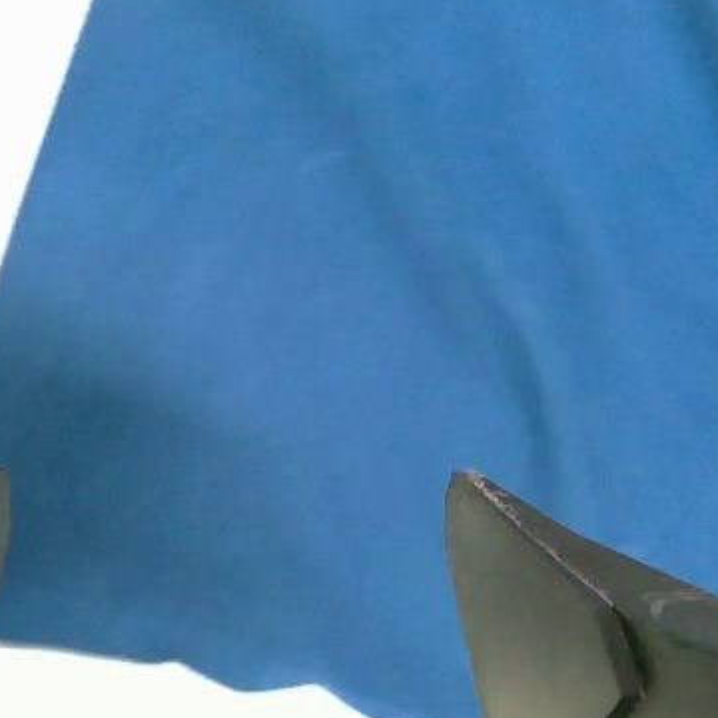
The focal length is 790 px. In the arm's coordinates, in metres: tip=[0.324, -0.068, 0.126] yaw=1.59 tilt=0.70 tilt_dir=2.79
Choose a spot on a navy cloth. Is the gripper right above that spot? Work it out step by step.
Navy cloth: pixel (525, 198)
Where the gripper would land: (135, 374)
Gap right in the picture ≈ 0.137 m
Gap up in the picture ≈ 0.056 m
Picture right, in the arm's axes = (cos(yaw), sin(yaw)) = (cos(1.59), sin(1.59)) = (-0.019, 1.000)
Picture up, in the arm's axes = (-sin(yaw), cos(yaw)) = (-1.000, -0.019)
Move = gap right * picture right + gap up * picture up = 0.137 * (-0.019, 1.000) + 0.056 * (-1.000, -0.019) = (-0.059, 0.136) m
Goal = tip + move = (0.324, -0.068) + (-0.059, 0.136) = (0.265, 0.068) m
Length of the move = sqrt((-0.059)^2 + 0.136^2) = 0.148 m
Lined up (within 0.02 m)? 0.148 >= 0.02, so no
